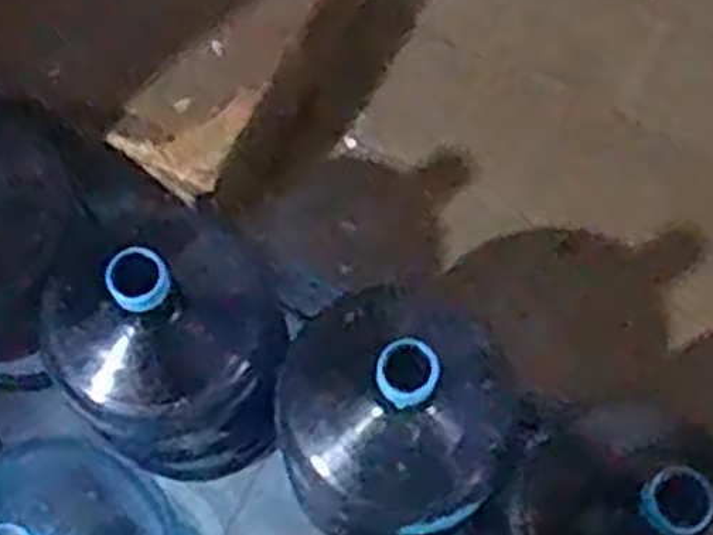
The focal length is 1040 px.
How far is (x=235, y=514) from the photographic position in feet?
4.496

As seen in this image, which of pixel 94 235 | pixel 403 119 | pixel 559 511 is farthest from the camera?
pixel 403 119

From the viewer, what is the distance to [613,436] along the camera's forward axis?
107.6cm

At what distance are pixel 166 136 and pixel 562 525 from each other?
624 millimetres

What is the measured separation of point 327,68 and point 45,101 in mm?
370

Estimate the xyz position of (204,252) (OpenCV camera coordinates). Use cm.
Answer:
(-17.5, -1.7, 119.0)

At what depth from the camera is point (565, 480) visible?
3.494 feet

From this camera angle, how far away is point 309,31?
133.1cm

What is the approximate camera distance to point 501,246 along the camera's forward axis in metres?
1.368

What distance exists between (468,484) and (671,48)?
731 mm

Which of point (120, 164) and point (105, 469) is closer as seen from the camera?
point (105, 469)

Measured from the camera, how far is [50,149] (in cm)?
117.1

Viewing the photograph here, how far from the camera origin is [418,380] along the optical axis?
0.985 metres

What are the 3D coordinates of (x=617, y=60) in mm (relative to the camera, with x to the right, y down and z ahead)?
(371, -295, 1467)

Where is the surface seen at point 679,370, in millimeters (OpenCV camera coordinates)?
(408, 129, 1326)

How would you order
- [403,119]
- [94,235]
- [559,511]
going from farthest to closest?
[403,119] > [94,235] > [559,511]

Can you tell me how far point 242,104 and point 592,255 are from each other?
502mm

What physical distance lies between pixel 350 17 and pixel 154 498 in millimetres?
674

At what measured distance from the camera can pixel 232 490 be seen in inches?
54.01

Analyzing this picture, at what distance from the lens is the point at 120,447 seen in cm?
108.6

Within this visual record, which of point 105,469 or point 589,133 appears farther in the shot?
point 589,133

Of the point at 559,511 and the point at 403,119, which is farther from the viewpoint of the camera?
the point at 403,119

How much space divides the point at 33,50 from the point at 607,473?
0.781m
